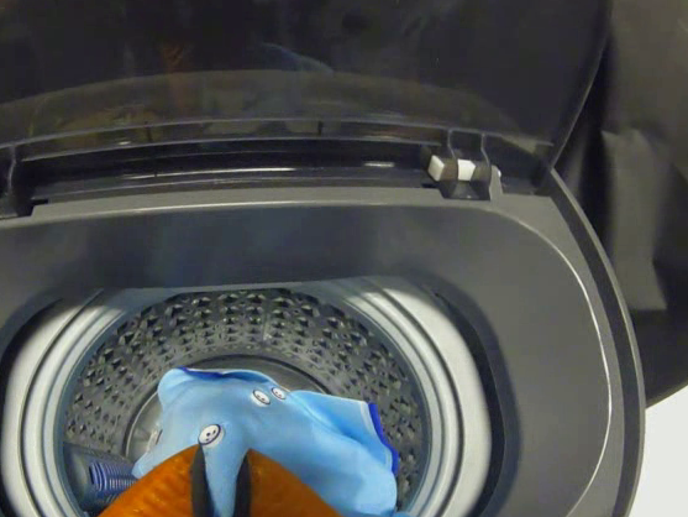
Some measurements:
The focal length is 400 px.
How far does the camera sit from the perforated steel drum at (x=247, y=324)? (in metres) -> The depth of the perforated steel drum at (x=247, y=324) is 0.209 m.
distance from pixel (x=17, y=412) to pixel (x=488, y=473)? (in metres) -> A string stretched from pixel (x=17, y=412) to pixel (x=488, y=473) would measure 0.252 m.
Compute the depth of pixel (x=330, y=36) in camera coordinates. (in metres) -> Measured from the camera, pixel (x=330, y=36) is 0.137 m away.
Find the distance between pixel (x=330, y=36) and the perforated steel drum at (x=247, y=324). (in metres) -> In the real scene, pixel (x=330, y=36) and the perforated steel drum at (x=247, y=324) are separated by 0.166 m, point to point.
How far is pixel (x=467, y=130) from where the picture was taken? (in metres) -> Along the camera's viewing axis, pixel (x=467, y=130) is 0.184 m out.
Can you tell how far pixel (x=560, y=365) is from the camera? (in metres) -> The depth of pixel (x=560, y=365) is 0.171 m.
